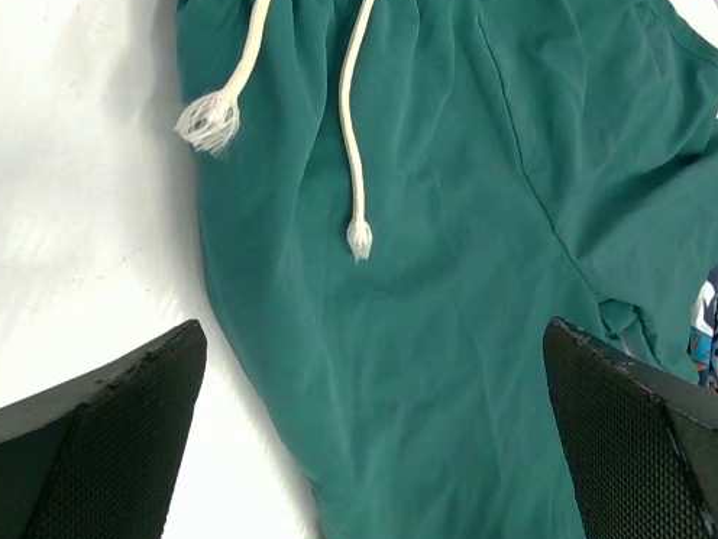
**Can you tell if pixel (x=562, y=51) is more than 9 in away from the camera? True or false?**
True.

**Along the camera's depth axis, how much farther is pixel (x=503, y=499) than pixel (x=223, y=257)? Report lengths in inches.**
5.4

**Between pixel (x=281, y=403) and pixel (x=417, y=323), which is nearer the lens?**
pixel (x=281, y=403)

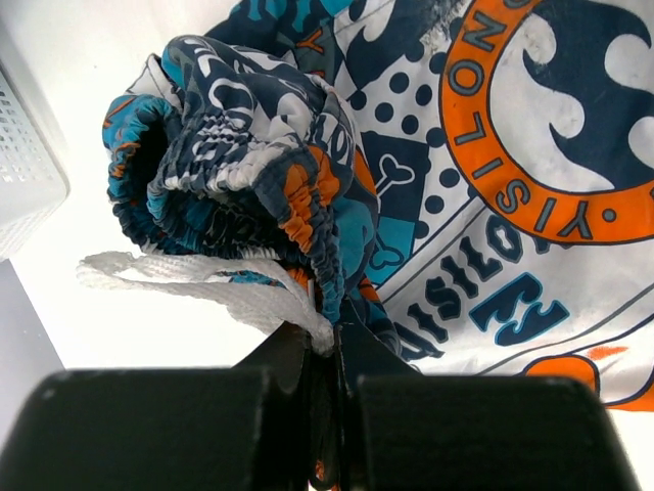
**Can you tell if pixel (x=86, y=64) is more than 26 in away from the camera? True or false?**
False.

**Along the camera's depth axis, how much farther is pixel (x=80, y=52) than pixel (x=466, y=192)? Report lengths in inches.**
4.8

**Between pixel (x=142, y=311) and pixel (x=623, y=113), which is nearer the lens?**
pixel (x=623, y=113)

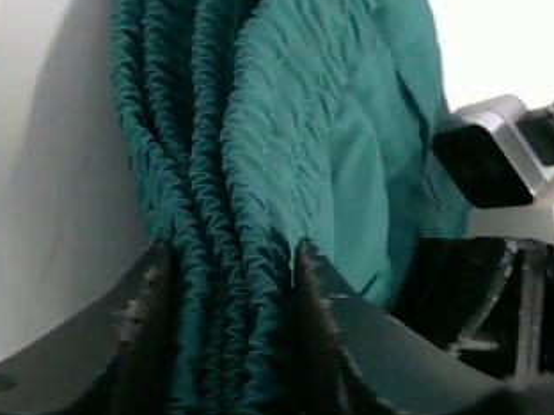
**Can you tell if pixel (x=308, y=25) is more than 4.3 in away from the camera? True or false?**
True.

**Along the camera's depth axis, how much farther is pixel (x=538, y=313) than pixel (x=224, y=109)? Report lengths in inches.**
3.9

**Between pixel (x=240, y=151) and pixel (x=91, y=116), which is nearer the lens?**
pixel (x=240, y=151)

